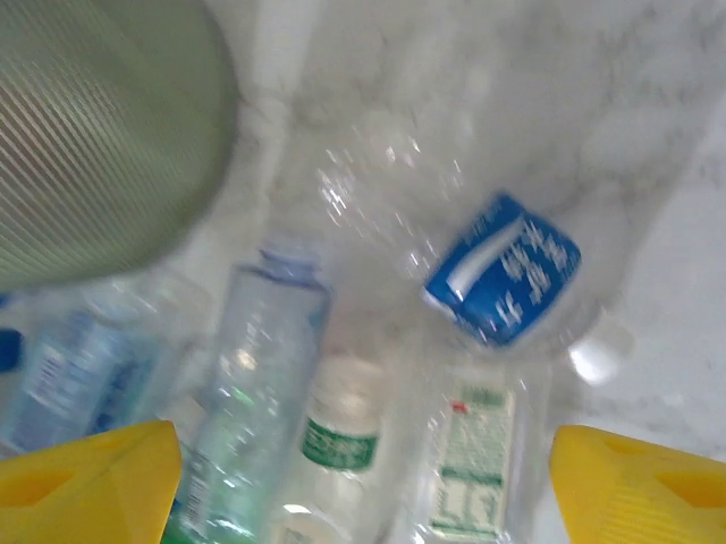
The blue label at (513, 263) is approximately 4.5cm in width.
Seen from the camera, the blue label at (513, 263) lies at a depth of 18.0cm.
